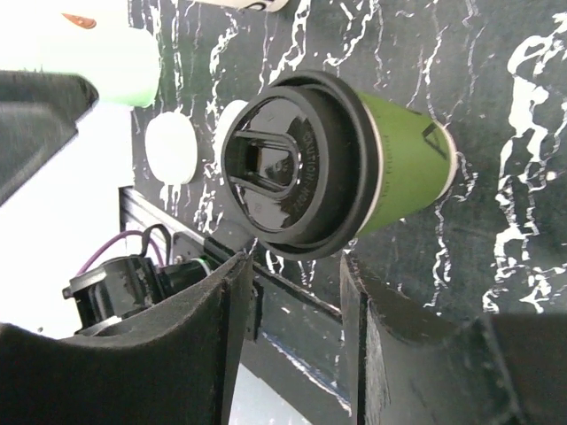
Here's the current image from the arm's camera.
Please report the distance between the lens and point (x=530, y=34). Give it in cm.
19.4
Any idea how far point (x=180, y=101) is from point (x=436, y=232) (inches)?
14.7
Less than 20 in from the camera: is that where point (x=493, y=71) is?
Yes.
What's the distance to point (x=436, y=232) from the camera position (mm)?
250
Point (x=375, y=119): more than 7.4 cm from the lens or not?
Yes.
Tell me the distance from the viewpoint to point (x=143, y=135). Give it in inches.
23.8
